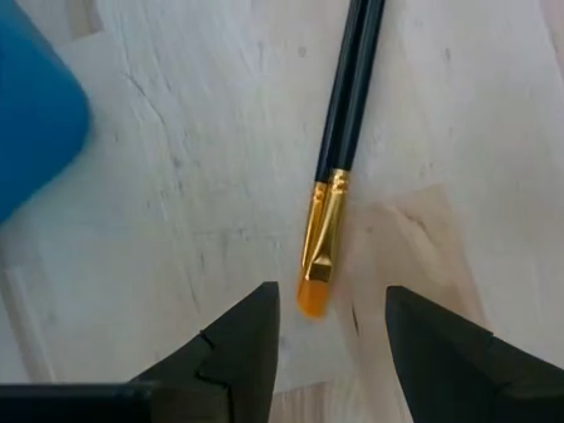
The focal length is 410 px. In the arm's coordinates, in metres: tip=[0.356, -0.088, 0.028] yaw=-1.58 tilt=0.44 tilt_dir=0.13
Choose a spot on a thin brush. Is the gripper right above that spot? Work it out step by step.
Thin brush: pixel (342, 139)
Going straight down, the gripper lands at: (332, 295)
Error right in the image ≈ 0.003 m
Error up in the image ≈ 0.047 m
Image right, in the arm's axes = (cos(yaw), sin(yaw)) = (cos(-1.58), sin(-1.58)) = (-0.009, -1.000)
Image up, in the arm's axes = (-sin(yaw), cos(yaw)) = (1.000, -0.009)
Move = error right · image right + error up · image up = 0.003 · (-0.009, -1.000) + 0.047 · (1.000, -0.009) = (0.047, -0.003) m
New position = tip + move = (0.356, -0.088) + (0.047, -0.003) = (0.403, -0.091) m
Distance to move = √(0.047² + (-0.003)²) = 0.047 m
Lined up (within 0.02 m)? 0.047 ≥ 0.02, so no
